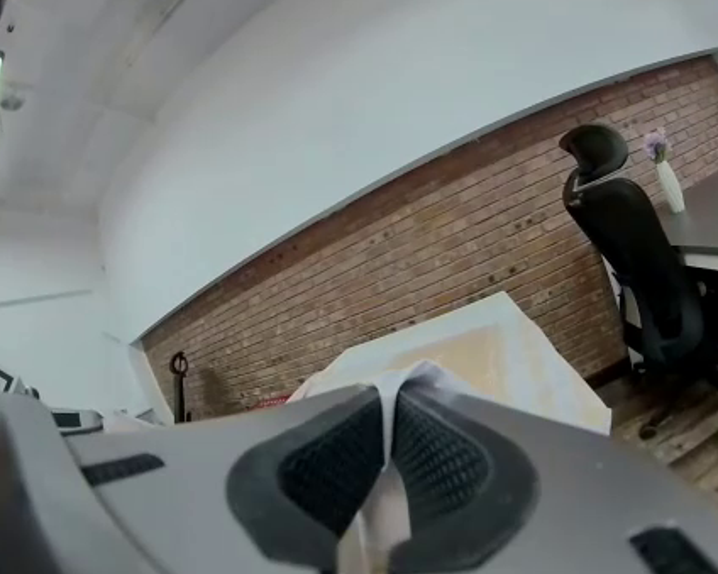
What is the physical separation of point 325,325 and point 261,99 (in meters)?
1.438

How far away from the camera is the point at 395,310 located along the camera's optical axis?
4.390 feet

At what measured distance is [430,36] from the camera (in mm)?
896

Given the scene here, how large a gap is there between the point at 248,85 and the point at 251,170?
0.610 meters

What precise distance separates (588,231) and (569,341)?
1.956 ft

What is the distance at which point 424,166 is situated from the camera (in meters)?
1.161

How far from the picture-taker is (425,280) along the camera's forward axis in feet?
4.110

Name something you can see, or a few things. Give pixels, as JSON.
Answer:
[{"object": "tablecloth", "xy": [498, 341]}]

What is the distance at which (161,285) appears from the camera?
6.249ft

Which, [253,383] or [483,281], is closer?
[483,281]

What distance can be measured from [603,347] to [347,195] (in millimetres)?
1528

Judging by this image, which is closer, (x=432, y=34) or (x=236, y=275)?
(x=432, y=34)

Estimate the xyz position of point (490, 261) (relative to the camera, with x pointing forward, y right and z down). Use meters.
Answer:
(1.120, 0.625, -0.114)

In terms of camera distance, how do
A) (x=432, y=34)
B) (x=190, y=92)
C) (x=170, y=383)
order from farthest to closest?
(x=170, y=383)
(x=190, y=92)
(x=432, y=34)

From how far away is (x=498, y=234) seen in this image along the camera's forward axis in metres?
1.084

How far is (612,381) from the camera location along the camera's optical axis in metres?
0.952

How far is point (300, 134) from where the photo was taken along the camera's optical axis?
123.5cm

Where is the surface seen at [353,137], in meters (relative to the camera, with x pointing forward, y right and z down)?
(1.134, -0.043, -0.728)
